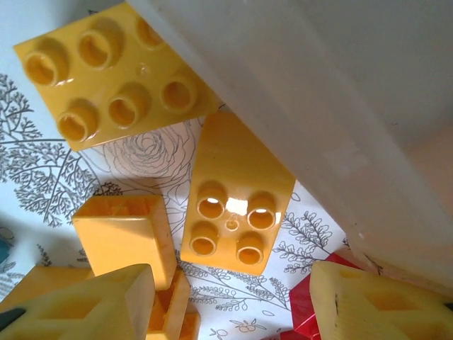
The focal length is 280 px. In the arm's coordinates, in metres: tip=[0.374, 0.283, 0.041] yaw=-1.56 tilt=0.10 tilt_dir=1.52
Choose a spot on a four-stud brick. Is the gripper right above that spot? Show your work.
Four-stud brick: pixel (237, 192)
Spot straight below the gripper: (233, 262)
Offset right in the image ≈ 0.001 m
Offset up in the image ≈ 0.029 m
Image right, in the arm's axes = (cos(yaw), sin(yaw)) = (cos(-1.56), sin(-1.56)) = (0.011, -1.000)
Image up, in the arm's axes = (-sin(yaw), cos(yaw)) = (1.000, 0.011)
Move = offset right × image right + offset up × image up = 0.001 × (0.011, -1.000) + 0.029 × (1.000, 0.011) = (0.029, -0.001) m
Goal = tip + move = (0.374, 0.283) + (0.029, -0.001) = (0.403, 0.282) m
Length of the move = √(0.029² + (-0.001)²) = 0.029 m
Lined up (within 0.02 m)? 0.029 ≥ 0.02, so no
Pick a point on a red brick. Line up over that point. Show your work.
Red brick: pixel (303, 298)
Spot straight below the gripper: (233, 262)
Offset right in the image ≈ 0.030 m
Offset up in the image ≈ -0.030 m
Image right, in the arm's axes = (cos(yaw), sin(yaw)) = (cos(-1.56), sin(-1.56)) = (0.011, -1.000)
Image up, in the arm's axes = (-sin(yaw), cos(yaw)) = (1.000, 0.011)
Move = offset right × image right + offset up × image up = 0.030 × (0.011, -1.000) + (-0.030) × (1.000, 0.011) = (-0.030, -0.030) m
Goal = tip + move = (0.374, 0.283) + (-0.030, -0.030) = (0.344, 0.253) m
Length of the move = √((-0.030)² + (-0.030)²) = 0.042 m
Already lined up (within 0.02 m)? 0.042 ≥ 0.02, so no
